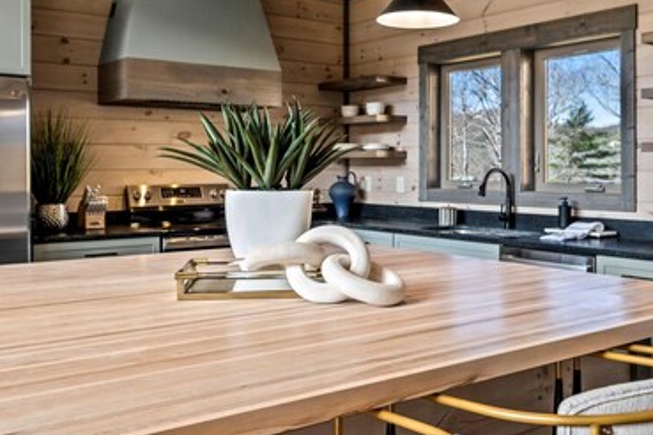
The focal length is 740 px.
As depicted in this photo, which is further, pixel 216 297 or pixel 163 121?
pixel 163 121

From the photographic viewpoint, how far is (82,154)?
14.4 feet

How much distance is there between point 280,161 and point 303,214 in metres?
0.15

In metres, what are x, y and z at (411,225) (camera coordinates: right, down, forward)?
(0.52, 0.05, 4.52)

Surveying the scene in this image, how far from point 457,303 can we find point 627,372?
776mm

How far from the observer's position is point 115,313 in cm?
151

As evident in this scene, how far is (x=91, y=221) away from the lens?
13.5 ft

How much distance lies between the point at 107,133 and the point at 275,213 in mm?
2887

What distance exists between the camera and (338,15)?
541 centimetres

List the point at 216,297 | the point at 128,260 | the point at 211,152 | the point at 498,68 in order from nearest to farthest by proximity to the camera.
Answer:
1. the point at 216,297
2. the point at 211,152
3. the point at 128,260
4. the point at 498,68

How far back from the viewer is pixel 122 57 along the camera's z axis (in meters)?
4.16

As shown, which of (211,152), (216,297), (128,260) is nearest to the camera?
(216,297)

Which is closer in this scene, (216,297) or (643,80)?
(216,297)

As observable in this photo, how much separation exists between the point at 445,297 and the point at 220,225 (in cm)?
289

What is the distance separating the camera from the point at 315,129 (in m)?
1.99

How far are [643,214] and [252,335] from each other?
2.79 metres

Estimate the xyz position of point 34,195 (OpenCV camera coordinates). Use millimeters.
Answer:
(-1569, -124, 4077)

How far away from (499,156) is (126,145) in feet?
7.44

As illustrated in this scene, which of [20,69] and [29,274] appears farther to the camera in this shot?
[20,69]

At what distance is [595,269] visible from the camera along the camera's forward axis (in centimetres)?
314

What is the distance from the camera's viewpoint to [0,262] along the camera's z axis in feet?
11.8

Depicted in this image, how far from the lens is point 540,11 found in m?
3.99

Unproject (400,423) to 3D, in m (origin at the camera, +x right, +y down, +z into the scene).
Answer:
(0.10, 0.28, 1.02)
